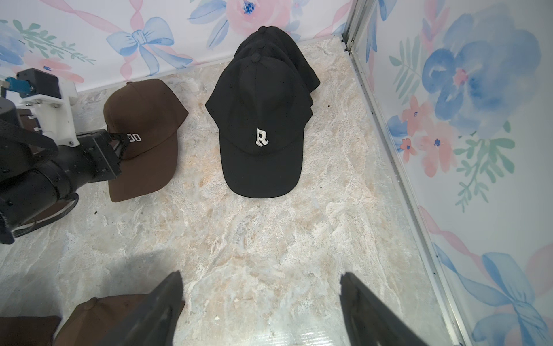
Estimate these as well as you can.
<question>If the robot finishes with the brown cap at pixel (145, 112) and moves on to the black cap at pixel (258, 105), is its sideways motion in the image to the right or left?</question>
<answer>right</answer>
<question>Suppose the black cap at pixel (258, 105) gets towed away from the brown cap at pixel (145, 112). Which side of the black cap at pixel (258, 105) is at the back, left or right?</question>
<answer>left</answer>
